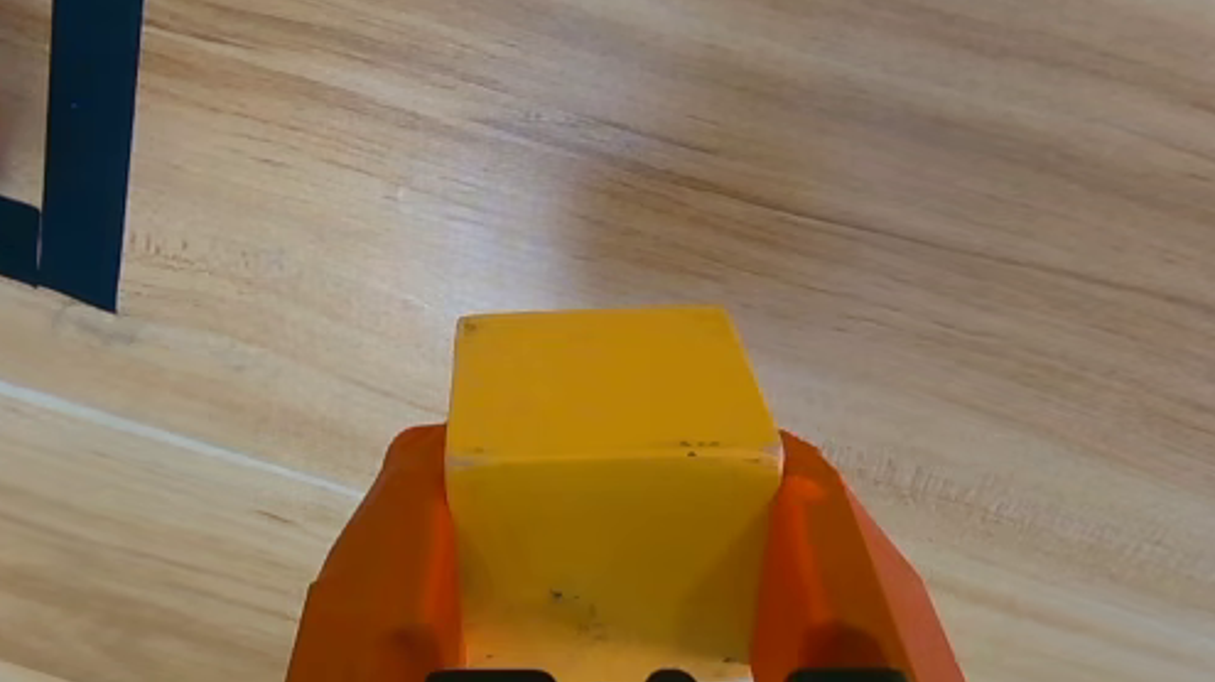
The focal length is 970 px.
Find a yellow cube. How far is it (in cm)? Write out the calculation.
Location: (614, 442)
Opposite edges: (450, 505), (774, 491)
Apparent span = sqrt((774 - 450)**2 + (505 - 491)**2) = 324 px
True span ~ 4.1 cm
Distance from the camera = focal length * true span / apparent span = 970 * 4.1 / 324 = 12.3 cm
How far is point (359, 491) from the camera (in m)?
0.241
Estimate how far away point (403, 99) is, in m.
0.201
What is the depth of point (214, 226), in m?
0.218
